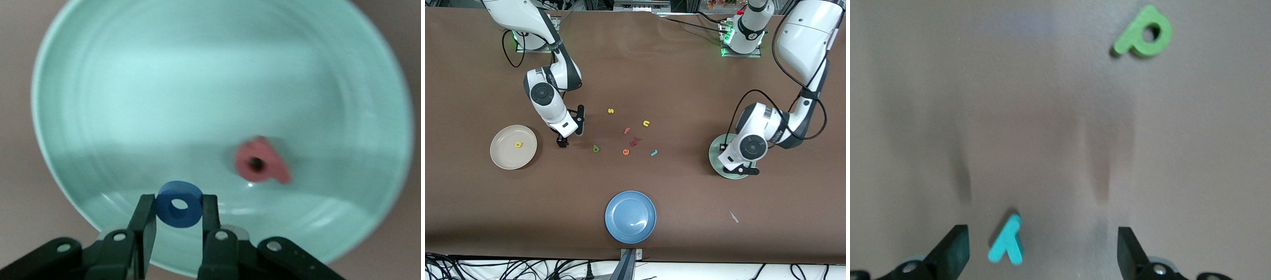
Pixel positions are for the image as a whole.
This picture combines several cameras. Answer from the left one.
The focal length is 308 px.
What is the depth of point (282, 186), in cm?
18.4
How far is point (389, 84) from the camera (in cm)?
13.4
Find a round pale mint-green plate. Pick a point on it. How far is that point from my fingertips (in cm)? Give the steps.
Where the fingertips would meet: at (177, 212), depth ≈ 16.4 cm
Round pale mint-green plate: at (179, 38), depth ≈ 16.2 cm
Ahead = object depth - fingertip depth = 16.2 - 16.4 = -0.2 cm
Right of the fingertips ≈ 0.1 cm
Down from the fingertips ≈ -9.3 cm
Total distance = √(ahead² + right² + down²) = √((-0.2)² + 0.1² + (-9.3)²) = 9.3 cm
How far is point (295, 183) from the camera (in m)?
0.18
